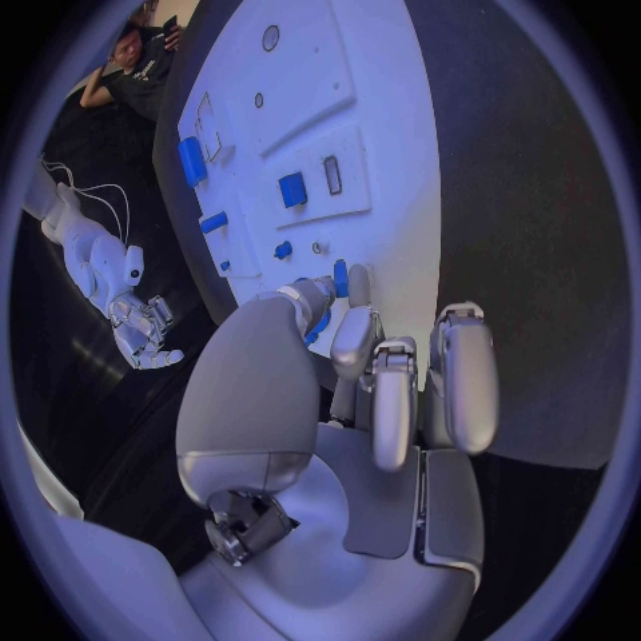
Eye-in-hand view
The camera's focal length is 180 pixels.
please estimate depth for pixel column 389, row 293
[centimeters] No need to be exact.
Pixel column 389, row 293 sits about 16 cm away.

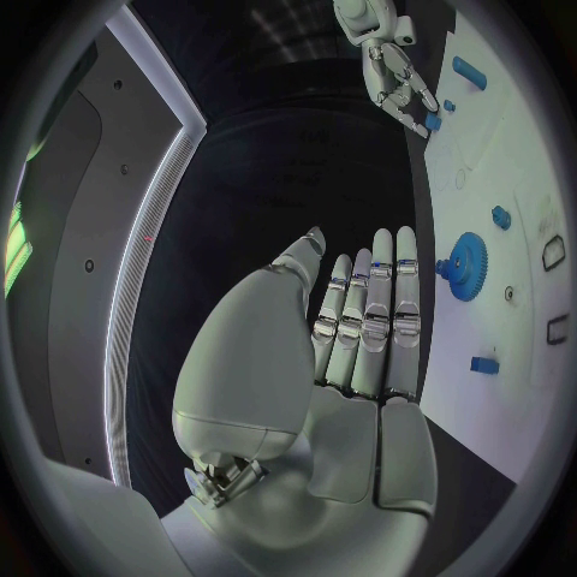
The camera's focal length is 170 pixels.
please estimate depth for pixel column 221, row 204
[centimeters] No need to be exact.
Pixel column 221, row 204 sits about 77 cm away.

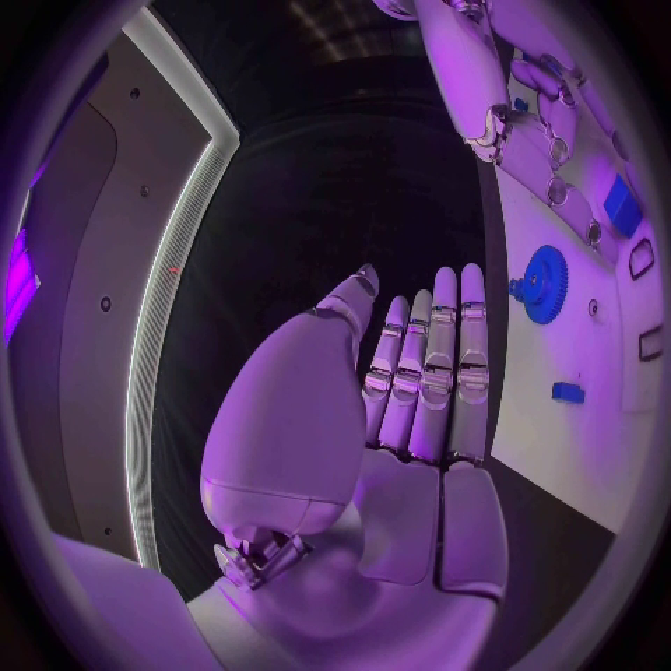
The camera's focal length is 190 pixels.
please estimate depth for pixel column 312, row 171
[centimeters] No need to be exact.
Pixel column 312, row 171 sits about 73 cm away.

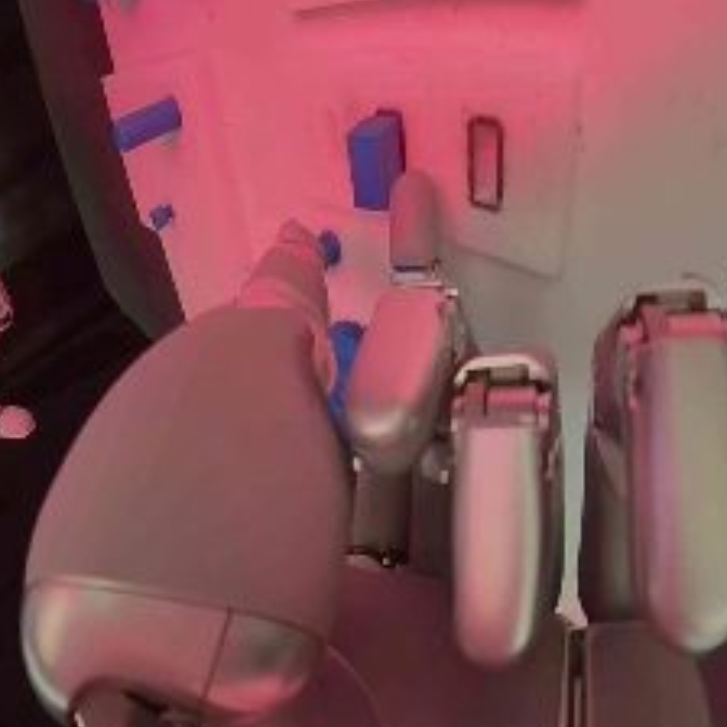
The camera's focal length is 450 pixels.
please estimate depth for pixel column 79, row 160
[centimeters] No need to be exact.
Pixel column 79, row 160 sits about 48 cm away.

